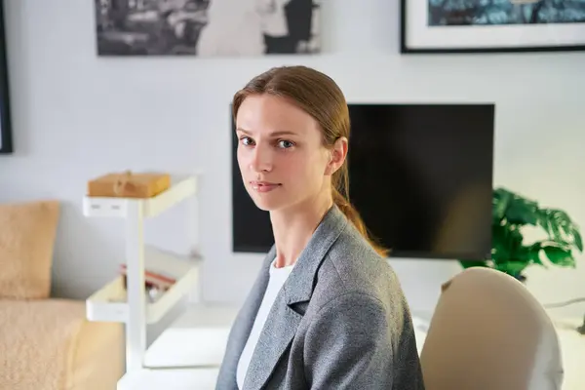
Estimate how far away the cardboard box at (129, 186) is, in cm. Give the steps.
Edges: (87, 183), (170, 185)
Physical size ~ 19.6 cm
Size in pixels = sqrt((170 - 87)**2 + (185 - 183)**2) = 83 px
Focal length ~ 730 px
Distance = focal length * physical size / size in pixels = 730 * 19.6 / 83 = 172.4 cm
